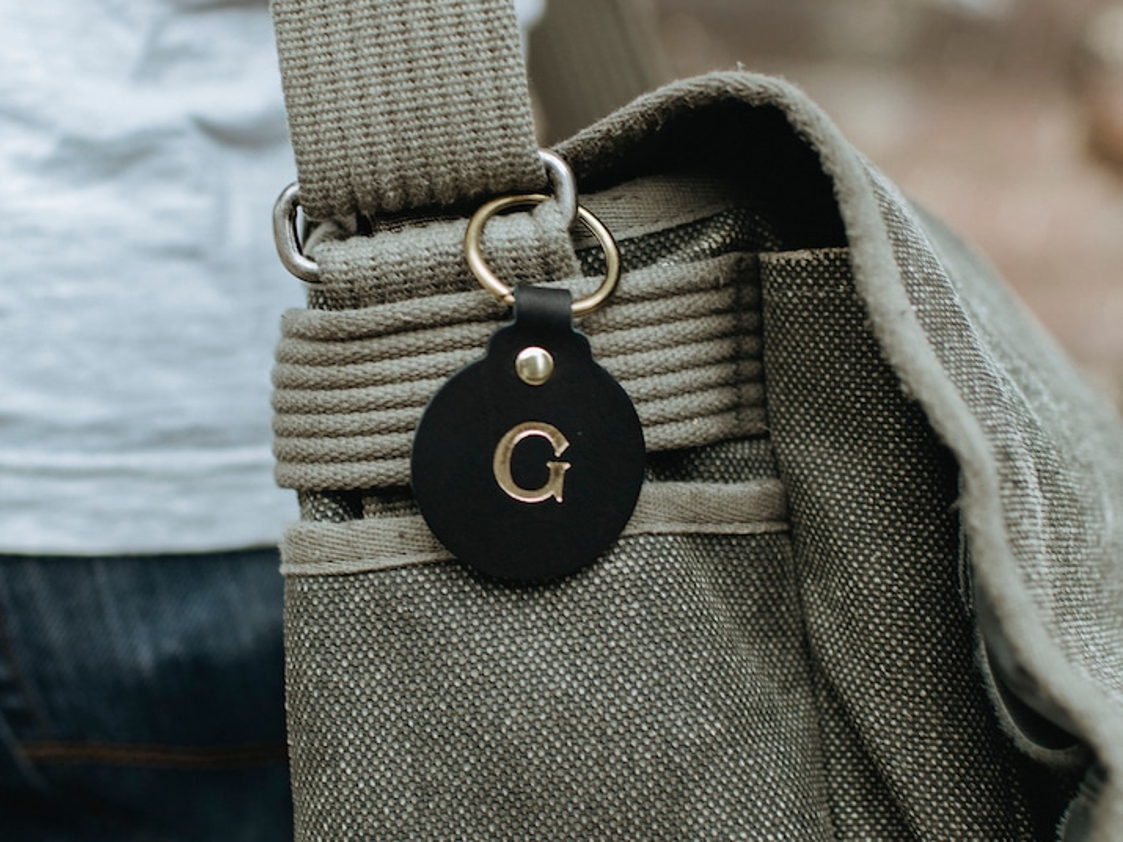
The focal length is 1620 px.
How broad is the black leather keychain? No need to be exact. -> about 2 inches
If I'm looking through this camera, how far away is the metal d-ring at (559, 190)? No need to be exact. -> about 13 inches
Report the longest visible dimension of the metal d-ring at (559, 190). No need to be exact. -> about 3 inches
